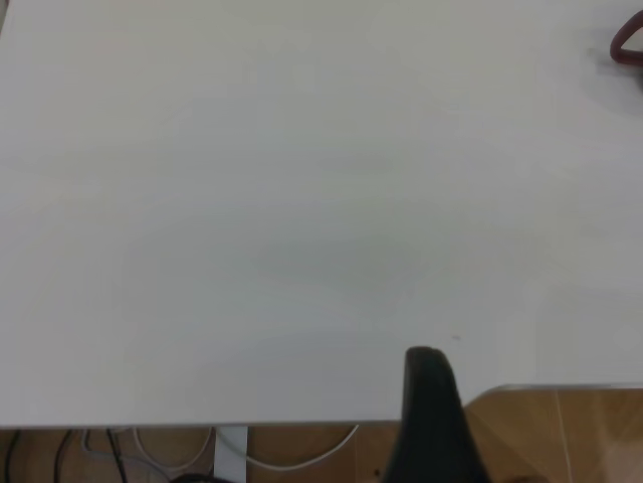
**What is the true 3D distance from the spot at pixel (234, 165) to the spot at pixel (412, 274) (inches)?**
7in

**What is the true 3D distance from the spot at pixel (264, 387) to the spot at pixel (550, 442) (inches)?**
36in

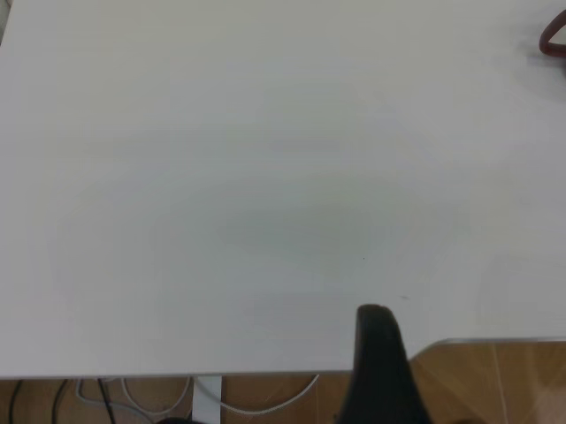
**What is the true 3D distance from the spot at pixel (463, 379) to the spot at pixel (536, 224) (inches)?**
32in

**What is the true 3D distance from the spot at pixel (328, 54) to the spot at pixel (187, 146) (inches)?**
7in

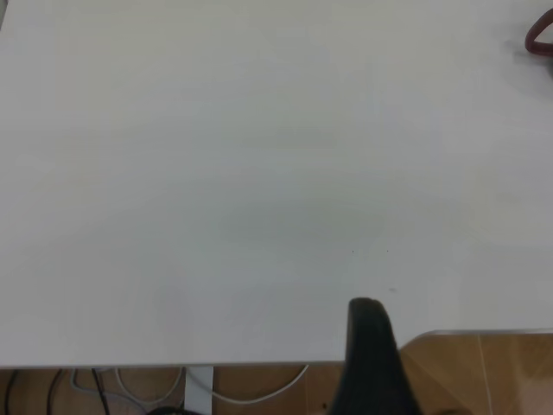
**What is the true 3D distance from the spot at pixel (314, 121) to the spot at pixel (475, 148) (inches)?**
6in

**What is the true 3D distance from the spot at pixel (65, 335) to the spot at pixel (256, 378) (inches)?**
32in

